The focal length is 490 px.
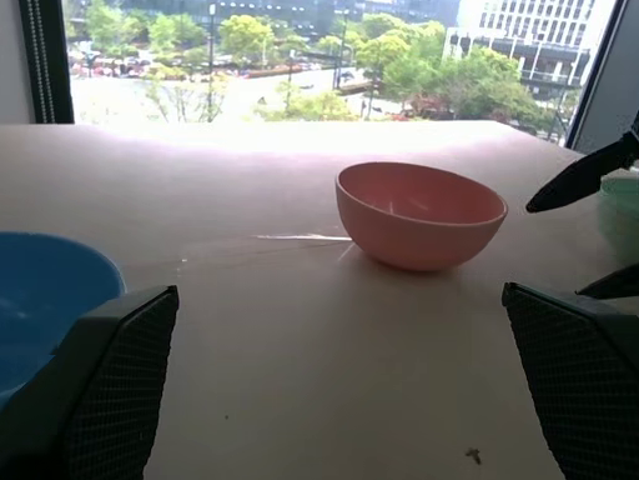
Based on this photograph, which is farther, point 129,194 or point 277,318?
point 129,194

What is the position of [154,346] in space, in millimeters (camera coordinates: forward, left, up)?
(87, 29, -19)

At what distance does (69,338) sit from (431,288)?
0.968 feet

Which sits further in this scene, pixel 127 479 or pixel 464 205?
pixel 464 205

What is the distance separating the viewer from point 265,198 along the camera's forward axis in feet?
1.562

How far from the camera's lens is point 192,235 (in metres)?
0.387

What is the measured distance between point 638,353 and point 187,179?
47.5 cm

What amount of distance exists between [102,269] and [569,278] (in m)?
0.320

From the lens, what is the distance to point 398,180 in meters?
0.443

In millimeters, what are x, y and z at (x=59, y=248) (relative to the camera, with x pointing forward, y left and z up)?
(258, 135, -4)

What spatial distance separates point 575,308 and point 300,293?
24.7 centimetres

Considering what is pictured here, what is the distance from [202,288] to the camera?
0.317m

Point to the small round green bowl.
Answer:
[628, 196]

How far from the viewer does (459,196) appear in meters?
0.420

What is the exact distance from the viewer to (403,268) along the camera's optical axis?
14.18 inches

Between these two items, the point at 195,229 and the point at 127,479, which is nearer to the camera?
the point at 127,479

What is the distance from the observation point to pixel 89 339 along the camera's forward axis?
0.239 ft

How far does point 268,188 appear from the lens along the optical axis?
1.654ft
